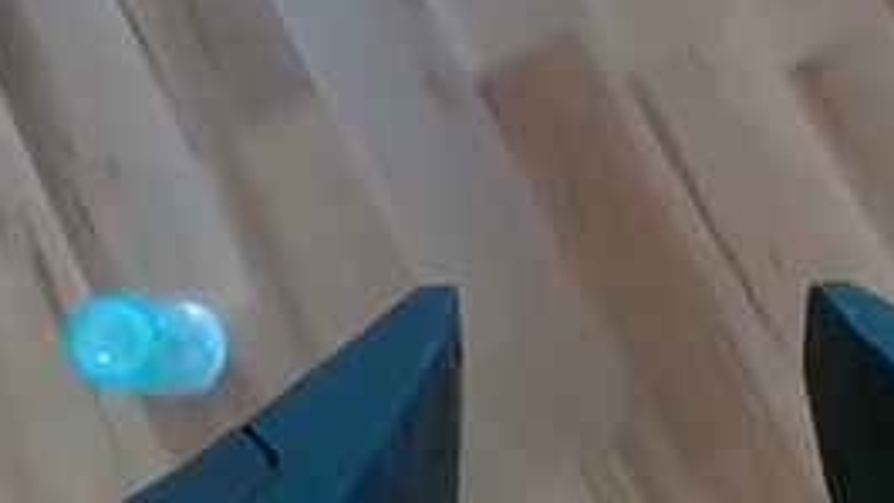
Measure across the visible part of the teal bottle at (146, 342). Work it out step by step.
Actual span ≈ 2.6 cm
Edges: (146, 295), (146, 393)
Span in the image = 393 − 295 = 98 px
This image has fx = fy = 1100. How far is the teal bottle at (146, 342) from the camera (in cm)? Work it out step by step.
Distance = focal length × actual span / span in the image = 1100 × 2.6 / 98 = 29.2 cm
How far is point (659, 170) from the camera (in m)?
0.351
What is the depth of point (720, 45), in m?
0.361
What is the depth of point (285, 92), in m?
0.349
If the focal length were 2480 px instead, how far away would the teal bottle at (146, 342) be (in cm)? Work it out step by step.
Distance = focal length × actual span / span in the image = 2480 × 2.6 / 98 = 65.8 cm
